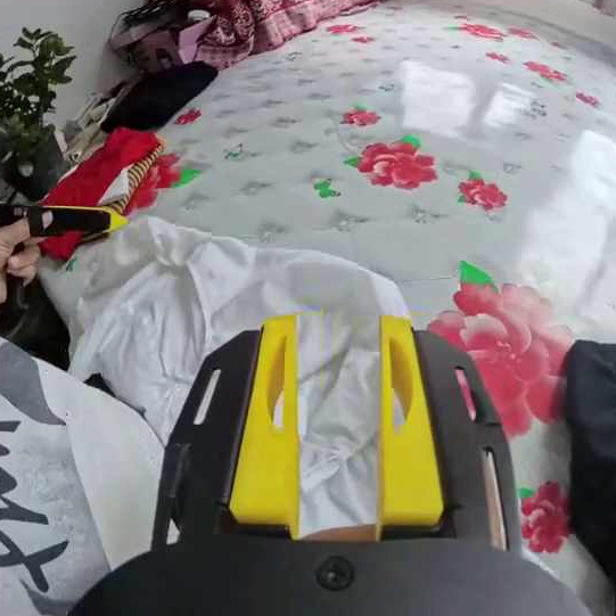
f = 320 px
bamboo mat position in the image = Bamboo mat not found.
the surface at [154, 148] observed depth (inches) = 28.8
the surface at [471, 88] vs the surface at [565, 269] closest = surface at [565, 269]
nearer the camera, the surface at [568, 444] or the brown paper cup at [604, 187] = Not in frame.
